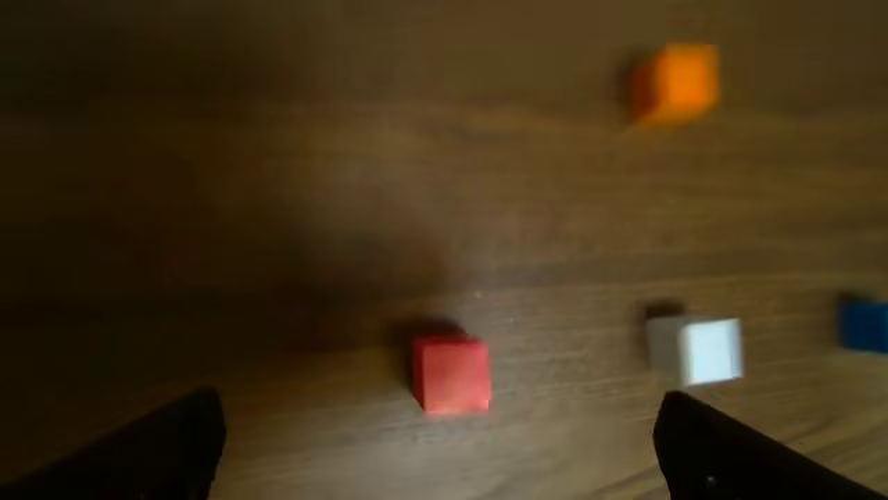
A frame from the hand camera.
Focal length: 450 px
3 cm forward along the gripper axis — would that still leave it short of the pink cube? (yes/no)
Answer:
yes
